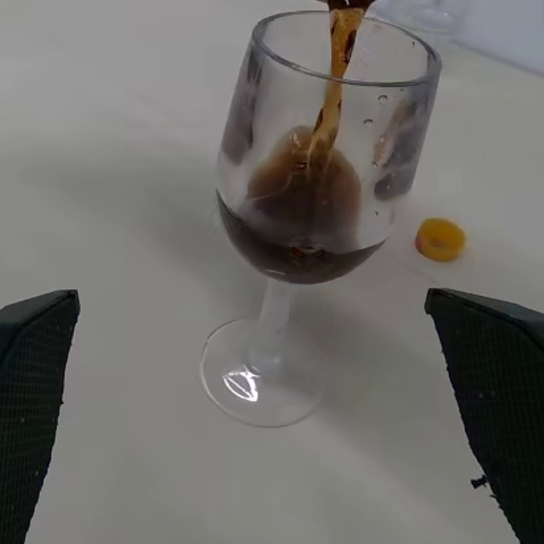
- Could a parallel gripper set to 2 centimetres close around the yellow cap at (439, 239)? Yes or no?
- No
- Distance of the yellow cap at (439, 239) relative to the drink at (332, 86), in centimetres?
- Approx. 24.2 centimetres
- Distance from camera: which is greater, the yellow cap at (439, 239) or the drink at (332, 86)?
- The yellow cap
